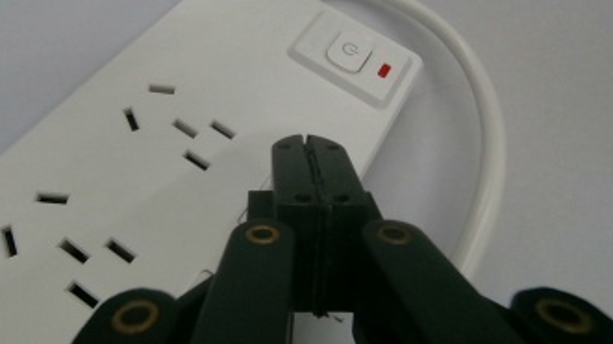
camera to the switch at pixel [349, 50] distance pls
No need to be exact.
14 cm
